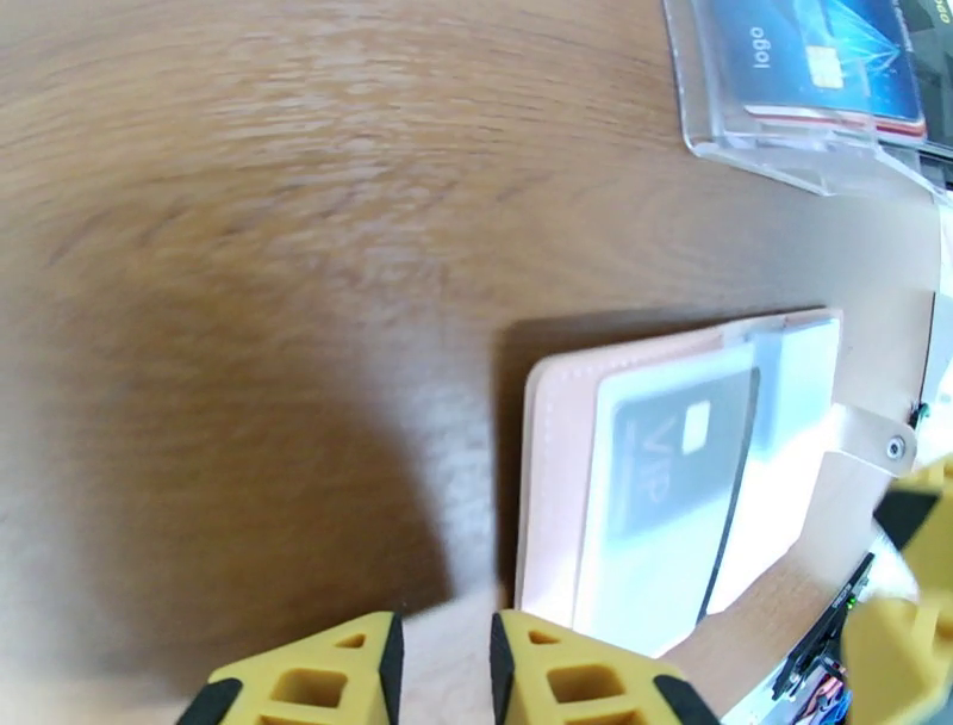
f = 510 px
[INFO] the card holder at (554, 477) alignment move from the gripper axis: 0.6 in to the right, then 1.0 in up.
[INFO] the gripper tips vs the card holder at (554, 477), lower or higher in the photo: Lower.
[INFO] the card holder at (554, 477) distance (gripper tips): 1.3 in.
